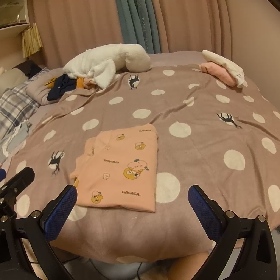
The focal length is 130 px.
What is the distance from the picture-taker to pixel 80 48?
113.8 cm

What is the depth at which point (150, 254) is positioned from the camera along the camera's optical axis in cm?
17.0

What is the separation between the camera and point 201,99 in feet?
1.626

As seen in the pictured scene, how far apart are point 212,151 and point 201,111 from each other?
18.9cm

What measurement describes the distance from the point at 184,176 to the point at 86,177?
0.659ft

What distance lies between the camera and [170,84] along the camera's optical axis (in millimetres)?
618

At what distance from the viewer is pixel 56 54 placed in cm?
111.7

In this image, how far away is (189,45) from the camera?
1.104m

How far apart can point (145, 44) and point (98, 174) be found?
139.7cm

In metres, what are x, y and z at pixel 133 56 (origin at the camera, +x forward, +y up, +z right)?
(0.593, 0.435, -0.031)

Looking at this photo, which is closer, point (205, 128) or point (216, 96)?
point (205, 128)

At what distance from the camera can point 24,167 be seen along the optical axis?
341 mm

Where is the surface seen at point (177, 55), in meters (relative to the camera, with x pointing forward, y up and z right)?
(1.028, 0.798, 0.360)

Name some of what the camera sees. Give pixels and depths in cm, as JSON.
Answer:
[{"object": "pink garment", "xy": [121, 166], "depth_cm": 26.4}, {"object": "dotted blanket", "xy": [209, 151], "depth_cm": 30.4}]

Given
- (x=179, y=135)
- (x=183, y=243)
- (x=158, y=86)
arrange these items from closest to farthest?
(x=183, y=243) → (x=179, y=135) → (x=158, y=86)

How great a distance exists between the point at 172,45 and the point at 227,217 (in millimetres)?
1528

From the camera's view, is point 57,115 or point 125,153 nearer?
point 125,153

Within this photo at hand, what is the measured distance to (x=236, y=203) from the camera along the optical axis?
0.192 m
